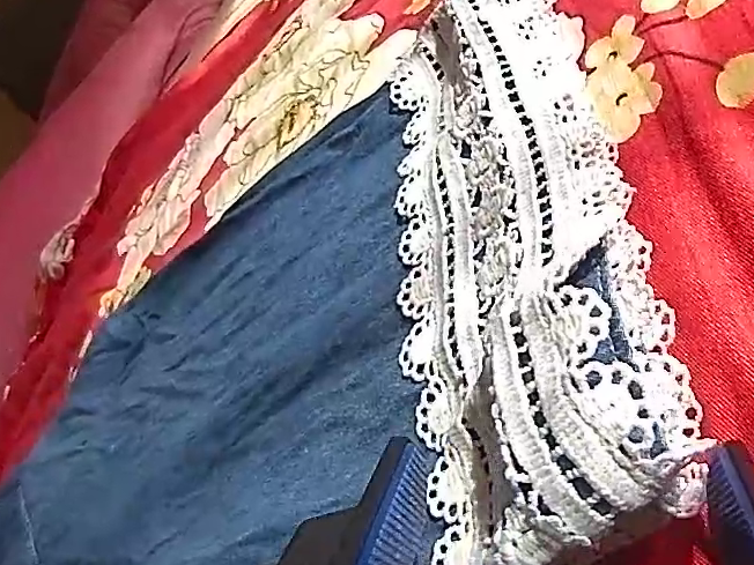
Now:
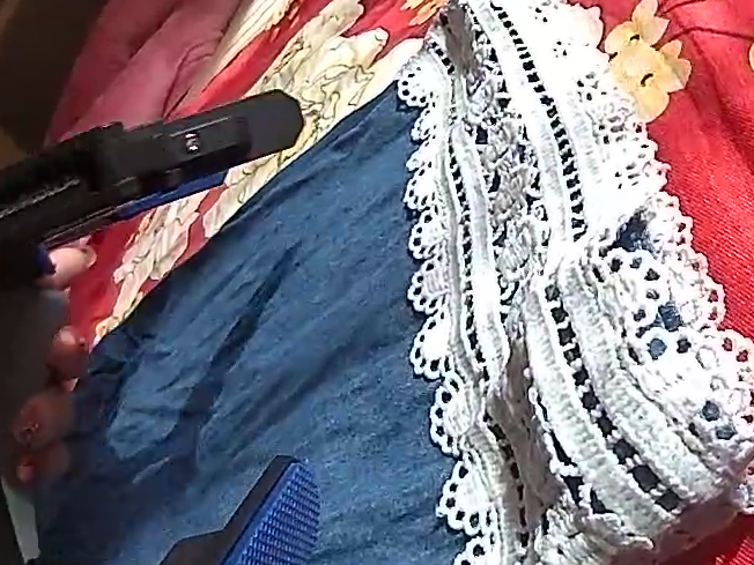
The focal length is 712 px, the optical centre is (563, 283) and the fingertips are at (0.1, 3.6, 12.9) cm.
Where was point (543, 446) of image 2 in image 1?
[502, 455]
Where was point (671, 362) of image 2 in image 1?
[605, 391]
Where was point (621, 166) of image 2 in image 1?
[588, 194]
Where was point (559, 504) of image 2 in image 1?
[514, 504]
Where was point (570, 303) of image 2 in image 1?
[528, 330]
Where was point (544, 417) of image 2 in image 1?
[502, 430]
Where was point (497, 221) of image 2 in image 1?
[478, 236]
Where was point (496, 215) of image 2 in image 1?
[477, 230]
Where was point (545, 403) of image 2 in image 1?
[504, 418]
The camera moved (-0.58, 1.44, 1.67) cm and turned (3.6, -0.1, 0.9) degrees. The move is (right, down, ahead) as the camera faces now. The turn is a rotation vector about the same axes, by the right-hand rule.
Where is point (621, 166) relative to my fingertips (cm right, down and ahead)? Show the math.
In image 1: (588, 194)
Lens distortion: small
Corrected for the turn = (588, 194) rotated by (-3.6, 0.1, -0.9) degrees = (588, 239)
Disparity in y = 239 − 166 = 73 px
Pixels from centre = 239 − 283 = -44 px
Depth = (focal length × move down − pixels from centre × move ahead) ÷ disparity = (712 × 1.44 − (-44) × 1.67) ÷ 73 = (1025.28 − (-73.48)) ÷ 73 = 1098.76 ÷ 73 = 15.1 cm
Right of the camera = (x − centre x) × depth ÷ focal length = (621 − 563) × 15.1 ÷ 712 = 1.2 cm
Down from the camera = (y − centre y) × depth ÷ focal length = (166 − 283) × 15.1 ÷ 712 = -2.5 cm
Offset = (right, down, depth) − fingertips = (1.2, -2.5, 15.1) − (0.1, 3.6, 12.9) = (1.1, -6.1, 2.2) cm
Between the fingers? no
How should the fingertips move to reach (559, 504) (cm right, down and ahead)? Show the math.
In image 1: (514, 504)
Lens distortion: small
Corrected for the turn = (514, 504) rotated by (-3.6, 0.1, -0.9) degrees = (518, 555)
Disparity in y = 555 − 504 = 51 px
Pixels from centre = 555 − 283 = 272 px
Depth = (focal length × move down − pixels from centre × move ahead) ÷ disparity = (712 × 1.44 − 272 × 1.67) ÷ 51 = (1025.28 − 454.24) ÷ 51 = 571.04 ÷ 51 = 11.2 cm
Right of the camera = (x − centre x) × depth ÷ focal length = (559 − 563) × 11.2 ÷ 712 = -0.1 cm
Down from the camera = (y − centre y) × depth ÷ focal length = (504 − 283) × 11.2 ÷ 712 = 3.5 cm
Offset = (right, down, depth) − fingertips = (-0.1, 3.5, 11.2) − (0.1, 3.6, 12.9) = (-0.2, -0.1, -1.7) cm
Between the fingers? yes
